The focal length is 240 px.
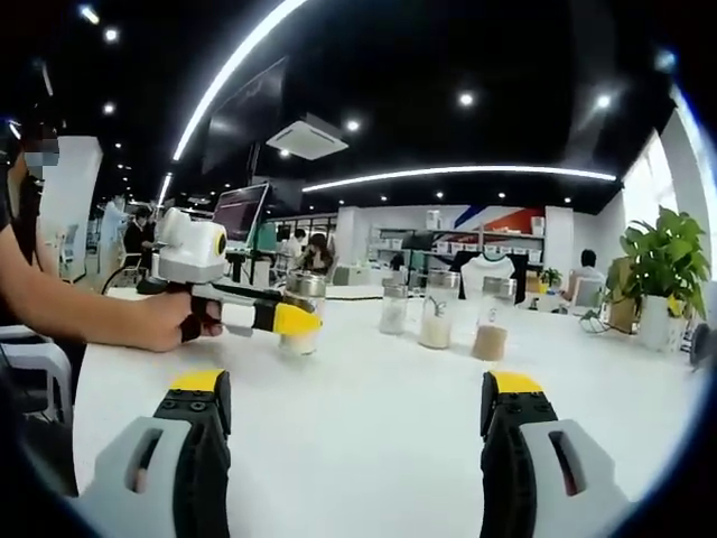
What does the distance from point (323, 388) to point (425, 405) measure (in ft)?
0.319

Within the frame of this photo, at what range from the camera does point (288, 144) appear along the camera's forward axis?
3.107 metres

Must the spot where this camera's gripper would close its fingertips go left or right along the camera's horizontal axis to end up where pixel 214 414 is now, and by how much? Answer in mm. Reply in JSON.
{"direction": "left", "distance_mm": 65}

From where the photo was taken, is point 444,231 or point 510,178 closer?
point 510,178

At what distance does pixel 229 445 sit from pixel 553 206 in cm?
566.6

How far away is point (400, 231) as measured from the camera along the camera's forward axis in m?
5.618

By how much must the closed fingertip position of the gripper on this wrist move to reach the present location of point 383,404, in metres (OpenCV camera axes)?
(0.013, 0.065, 0.058)

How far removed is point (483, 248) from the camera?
4463 millimetres

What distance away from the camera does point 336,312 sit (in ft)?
1.802

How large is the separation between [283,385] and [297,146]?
12.094 feet

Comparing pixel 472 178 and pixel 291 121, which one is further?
pixel 472 178

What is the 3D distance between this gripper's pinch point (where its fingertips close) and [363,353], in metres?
0.192

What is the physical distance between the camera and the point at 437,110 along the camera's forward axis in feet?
7.966

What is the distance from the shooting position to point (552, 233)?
353.5 cm

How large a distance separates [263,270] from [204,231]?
7.074 feet

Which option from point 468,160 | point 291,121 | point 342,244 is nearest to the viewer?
point 291,121

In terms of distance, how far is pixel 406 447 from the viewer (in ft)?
0.415

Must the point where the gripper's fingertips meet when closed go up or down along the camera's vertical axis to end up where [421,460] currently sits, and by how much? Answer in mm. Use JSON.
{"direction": "down", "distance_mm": 70}

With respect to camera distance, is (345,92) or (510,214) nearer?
(345,92)

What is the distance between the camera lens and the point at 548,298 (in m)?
1.951

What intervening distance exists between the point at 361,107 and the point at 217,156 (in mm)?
2529

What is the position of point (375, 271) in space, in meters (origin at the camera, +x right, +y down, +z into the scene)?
(0.313, 0.045, 3.790)

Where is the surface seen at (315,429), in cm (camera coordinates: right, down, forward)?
(-3.0, 11.6, 14.1)

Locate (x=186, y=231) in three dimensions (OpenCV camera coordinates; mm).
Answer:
(-165, -37, 186)

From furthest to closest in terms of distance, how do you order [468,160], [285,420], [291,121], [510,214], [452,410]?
1. [510,214]
2. [468,160]
3. [291,121]
4. [452,410]
5. [285,420]

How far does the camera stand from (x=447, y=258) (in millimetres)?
5105

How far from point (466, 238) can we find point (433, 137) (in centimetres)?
256.8
